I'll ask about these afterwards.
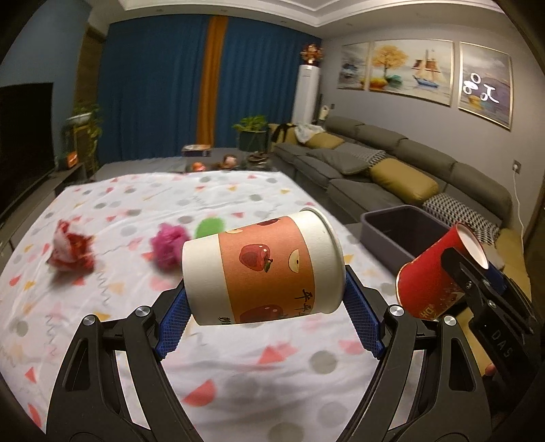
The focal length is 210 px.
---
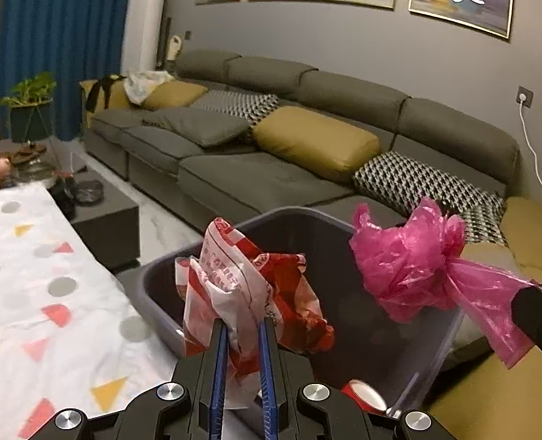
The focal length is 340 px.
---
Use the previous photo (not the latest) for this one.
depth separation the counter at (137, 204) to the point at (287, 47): 2.16 m
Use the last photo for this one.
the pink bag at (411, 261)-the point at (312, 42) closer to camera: the pink bag at (411, 261)
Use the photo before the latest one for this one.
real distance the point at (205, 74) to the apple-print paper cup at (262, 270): 3.28 m
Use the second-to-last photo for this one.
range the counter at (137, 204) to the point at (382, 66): 2.83 m
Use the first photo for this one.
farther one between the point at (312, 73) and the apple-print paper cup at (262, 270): the point at (312, 73)
